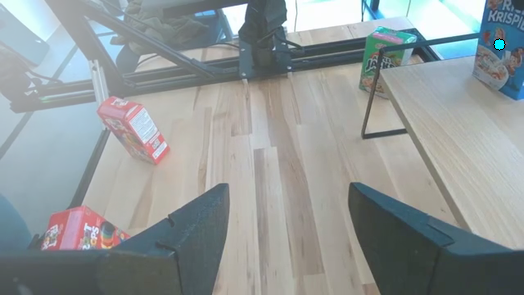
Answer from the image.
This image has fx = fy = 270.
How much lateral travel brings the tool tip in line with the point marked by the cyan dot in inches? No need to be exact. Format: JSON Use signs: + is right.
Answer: {"right_in": 10}
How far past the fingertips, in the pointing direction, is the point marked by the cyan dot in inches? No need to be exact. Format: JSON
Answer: {"value_in": 9}
